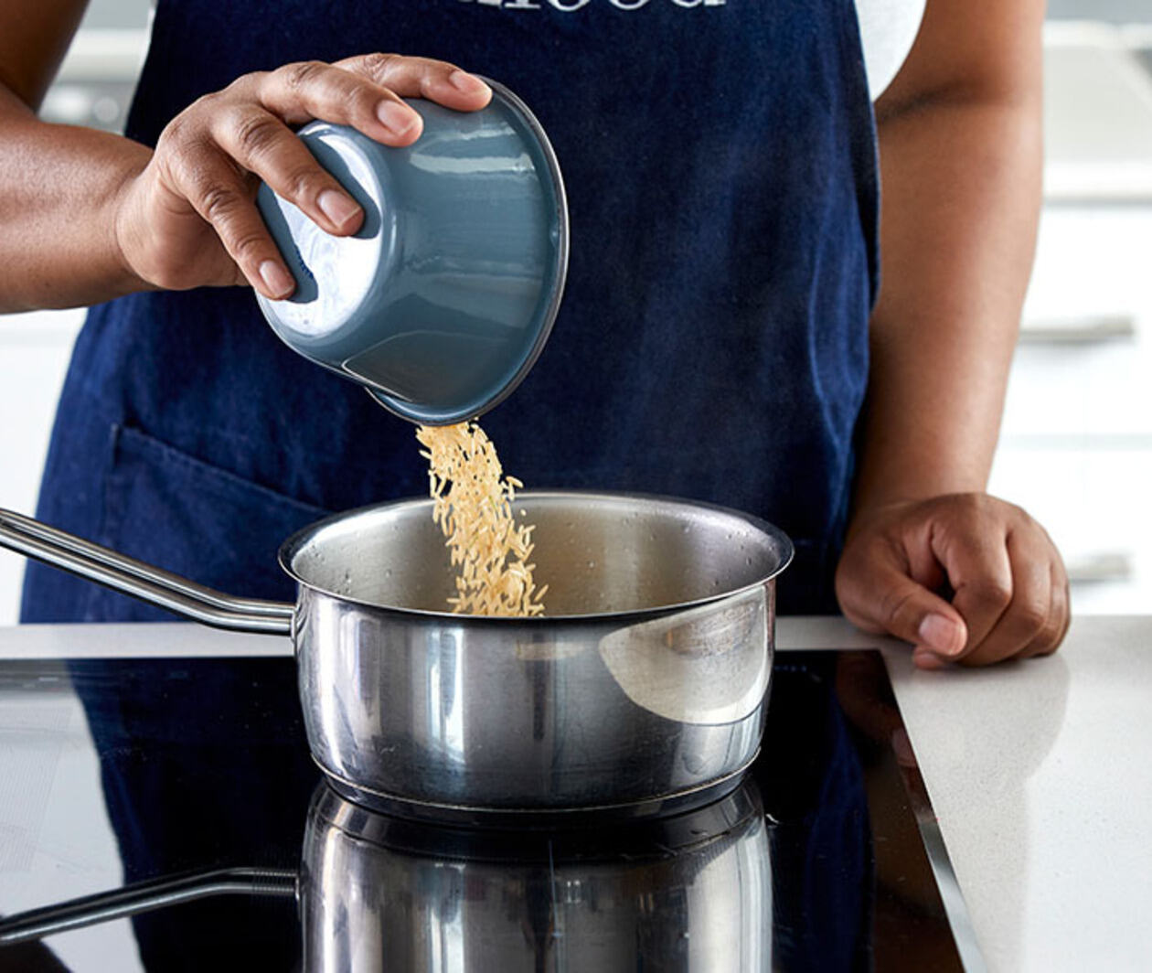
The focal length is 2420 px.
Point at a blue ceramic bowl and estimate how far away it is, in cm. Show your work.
Location: (430, 260)
Edges: (361, 381), (519, 101)
Size in the image = sqrt((519 - 361)**2 + (381 - 101)**2) = 322 px
True size ~ 11.1 cm
Depth = focal length * true size / size in the image = 2420 * 11.1 / 322 = 83.4 cm
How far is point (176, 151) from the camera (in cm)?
87.9
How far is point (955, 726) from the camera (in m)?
0.97
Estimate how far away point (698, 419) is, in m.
1.18
